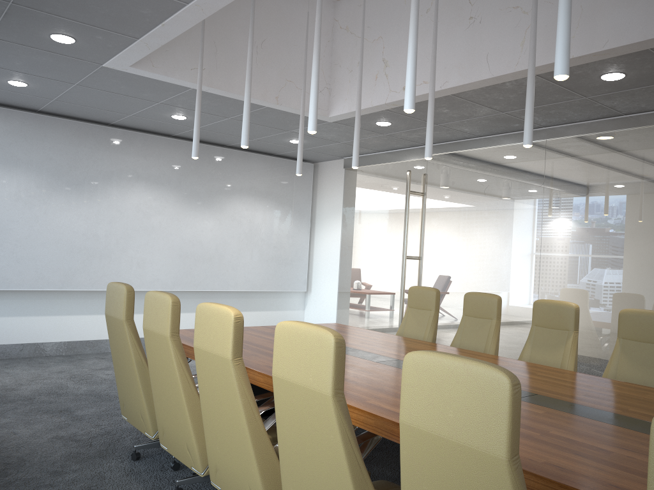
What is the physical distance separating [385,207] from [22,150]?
551 centimetres

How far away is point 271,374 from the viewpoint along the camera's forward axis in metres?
3.74

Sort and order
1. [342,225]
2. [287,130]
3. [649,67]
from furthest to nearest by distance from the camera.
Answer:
[342,225]
[287,130]
[649,67]

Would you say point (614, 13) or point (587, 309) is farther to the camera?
point (587, 309)

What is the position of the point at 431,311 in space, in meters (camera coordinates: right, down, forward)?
(1.17, 0.74, 6.35)

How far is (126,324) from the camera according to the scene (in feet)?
13.5

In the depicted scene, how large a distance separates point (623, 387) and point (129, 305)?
3.57 m

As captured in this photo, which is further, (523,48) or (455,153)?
(455,153)

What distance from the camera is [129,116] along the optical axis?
801 cm

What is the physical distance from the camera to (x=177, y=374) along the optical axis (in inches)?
138

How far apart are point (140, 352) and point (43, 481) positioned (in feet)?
3.57

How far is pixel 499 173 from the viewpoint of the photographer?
7829mm

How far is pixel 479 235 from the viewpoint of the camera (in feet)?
26.3

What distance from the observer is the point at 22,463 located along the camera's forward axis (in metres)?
4.28

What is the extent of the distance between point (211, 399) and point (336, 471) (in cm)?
109

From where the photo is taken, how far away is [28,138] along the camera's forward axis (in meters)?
7.85

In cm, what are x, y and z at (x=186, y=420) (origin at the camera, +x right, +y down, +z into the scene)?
(-88, 110, 355)

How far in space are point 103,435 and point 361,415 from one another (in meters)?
3.04

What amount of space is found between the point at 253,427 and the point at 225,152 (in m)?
7.42

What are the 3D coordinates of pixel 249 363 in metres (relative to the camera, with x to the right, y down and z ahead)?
(-0.56, 0.85, 4.07)

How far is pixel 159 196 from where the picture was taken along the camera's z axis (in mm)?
9051

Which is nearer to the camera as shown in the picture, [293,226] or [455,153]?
[455,153]

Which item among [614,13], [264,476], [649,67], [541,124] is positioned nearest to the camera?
[264,476]
